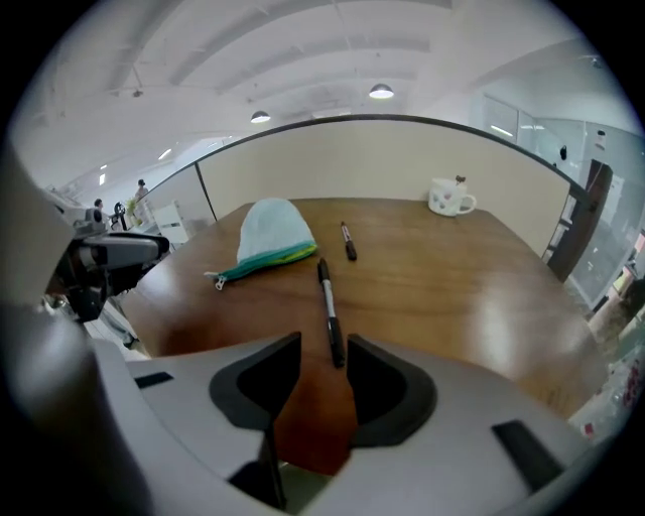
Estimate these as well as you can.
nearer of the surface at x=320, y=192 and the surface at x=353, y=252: The surface at x=353, y=252
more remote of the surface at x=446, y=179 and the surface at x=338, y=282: The surface at x=446, y=179
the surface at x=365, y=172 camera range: 18 in
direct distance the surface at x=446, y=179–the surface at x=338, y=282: 18 in
